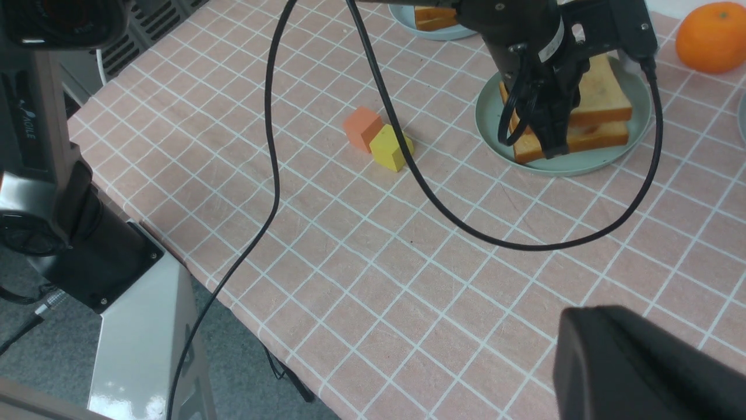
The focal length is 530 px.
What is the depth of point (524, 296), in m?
0.508
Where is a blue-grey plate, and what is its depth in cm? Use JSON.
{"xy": [439, 34], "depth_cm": 72.3}
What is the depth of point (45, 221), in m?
0.480
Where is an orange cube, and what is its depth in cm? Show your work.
Location: (363, 123)
Edges: (345, 119), (376, 134)
Size in the image = sqrt((376 - 345)^2 + (134 - 119)^2) = 34 px
True size ≈ 4.1 cm
Depth = focal length * true size / size in the image = 530 * 4.1 / 34 = 63.9 cm
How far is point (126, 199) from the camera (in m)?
0.714
